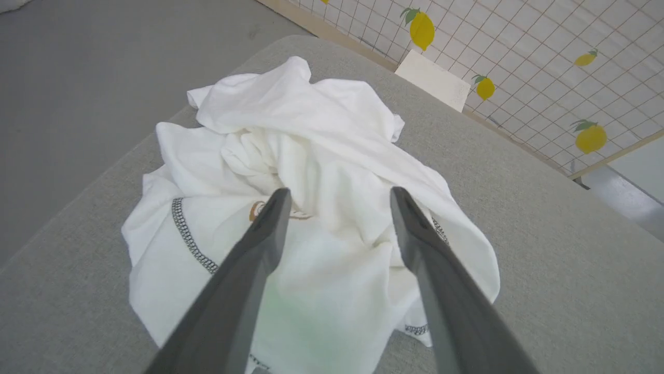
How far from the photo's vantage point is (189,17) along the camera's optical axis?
91.6cm

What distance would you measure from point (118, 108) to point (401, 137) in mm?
794

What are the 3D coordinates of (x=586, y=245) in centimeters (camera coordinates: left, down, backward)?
(-30.3, 8.0, -28.5)

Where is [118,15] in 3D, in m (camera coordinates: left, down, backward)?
(0.739, -0.568, -0.859)

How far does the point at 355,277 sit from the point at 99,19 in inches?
47.64

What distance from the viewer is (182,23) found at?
0.894 m

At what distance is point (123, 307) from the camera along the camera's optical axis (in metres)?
0.171

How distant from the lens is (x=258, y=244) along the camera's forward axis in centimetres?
8.2

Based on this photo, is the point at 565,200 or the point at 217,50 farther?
the point at 217,50

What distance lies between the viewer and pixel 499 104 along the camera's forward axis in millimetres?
784

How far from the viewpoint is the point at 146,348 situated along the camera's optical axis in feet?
0.532

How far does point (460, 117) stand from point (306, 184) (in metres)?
0.287

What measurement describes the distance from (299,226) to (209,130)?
0.101 meters

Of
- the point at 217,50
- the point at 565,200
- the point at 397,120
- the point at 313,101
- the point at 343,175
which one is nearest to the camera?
the point at 343,175

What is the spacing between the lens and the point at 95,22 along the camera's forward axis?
2.697 feet

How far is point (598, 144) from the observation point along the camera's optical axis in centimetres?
70.3

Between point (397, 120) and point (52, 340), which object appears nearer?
point (52, 340)

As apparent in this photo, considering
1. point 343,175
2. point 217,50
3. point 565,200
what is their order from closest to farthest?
point 343,175
point 565,200
point 217,50

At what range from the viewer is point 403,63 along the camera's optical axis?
2.495 ft

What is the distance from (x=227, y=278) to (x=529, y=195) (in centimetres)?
35.8

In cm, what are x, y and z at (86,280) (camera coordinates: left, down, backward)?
(17.3, 7.4, -17.4)

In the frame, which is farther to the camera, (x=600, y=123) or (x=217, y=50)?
(x=217, y=50)

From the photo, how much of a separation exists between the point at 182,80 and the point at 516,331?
0.938 m
